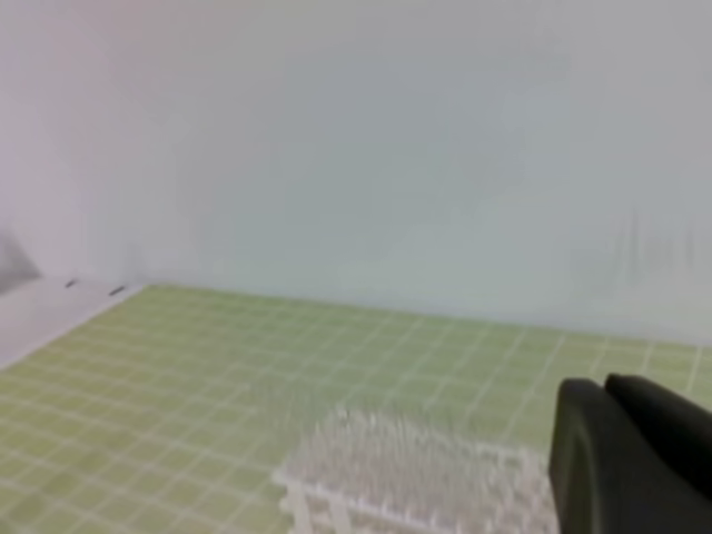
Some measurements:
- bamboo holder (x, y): Not in the image.
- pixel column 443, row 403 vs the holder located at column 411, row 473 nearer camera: The holder located at column 411, row 473.
